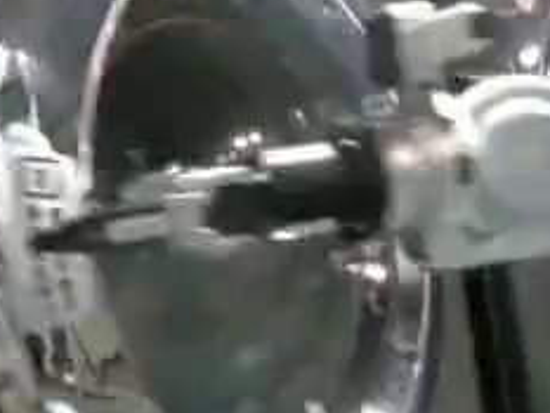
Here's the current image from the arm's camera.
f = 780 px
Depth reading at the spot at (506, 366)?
90.5 centimeters
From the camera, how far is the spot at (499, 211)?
44.6 centimeters
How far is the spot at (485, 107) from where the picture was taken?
44.7 centimeters
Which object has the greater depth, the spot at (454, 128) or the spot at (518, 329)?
The spot at (518, 329)
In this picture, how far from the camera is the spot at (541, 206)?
45.1 centimeters
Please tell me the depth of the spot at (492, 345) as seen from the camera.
91.3 centimeters
